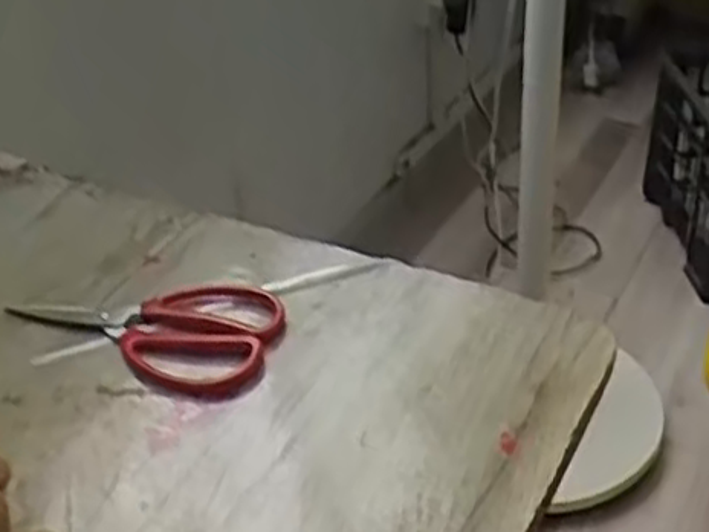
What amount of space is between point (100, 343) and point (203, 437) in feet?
0.412

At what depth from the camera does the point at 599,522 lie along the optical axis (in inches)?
48.00

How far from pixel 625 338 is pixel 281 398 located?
100.4 centimetres

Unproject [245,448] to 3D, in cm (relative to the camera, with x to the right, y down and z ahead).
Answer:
(-6.3, 10.6, 58.6)

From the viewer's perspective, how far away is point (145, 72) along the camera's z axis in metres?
1.883

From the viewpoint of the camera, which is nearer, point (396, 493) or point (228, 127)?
point (396, 493)

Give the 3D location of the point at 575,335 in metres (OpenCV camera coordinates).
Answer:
(0.139, 0.044, 0.635)

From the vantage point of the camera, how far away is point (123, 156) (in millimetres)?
2039

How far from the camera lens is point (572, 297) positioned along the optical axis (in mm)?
1608

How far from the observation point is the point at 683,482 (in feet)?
4.179

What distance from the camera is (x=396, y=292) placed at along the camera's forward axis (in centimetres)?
69.5

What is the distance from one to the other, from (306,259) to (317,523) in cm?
26.2

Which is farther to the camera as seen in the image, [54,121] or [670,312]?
[54,121]

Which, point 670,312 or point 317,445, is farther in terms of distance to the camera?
point 670,312

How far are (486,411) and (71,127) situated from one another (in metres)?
1.628

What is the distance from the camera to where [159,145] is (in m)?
1.985

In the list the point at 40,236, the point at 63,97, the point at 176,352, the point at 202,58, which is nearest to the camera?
the point at 176,352

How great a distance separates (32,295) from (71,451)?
175 mm

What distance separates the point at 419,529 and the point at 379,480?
0.041 metres

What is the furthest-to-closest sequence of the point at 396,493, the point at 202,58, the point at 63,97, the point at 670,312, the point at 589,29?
the point at 589,29 > the point at 63,97 > the point at 202,58 > the point at 670,312 > the point at 396,493

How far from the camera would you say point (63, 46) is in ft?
6.311

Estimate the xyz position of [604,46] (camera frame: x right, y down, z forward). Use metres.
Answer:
(0.590, -0.518, 2.376)

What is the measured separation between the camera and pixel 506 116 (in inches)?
69.02
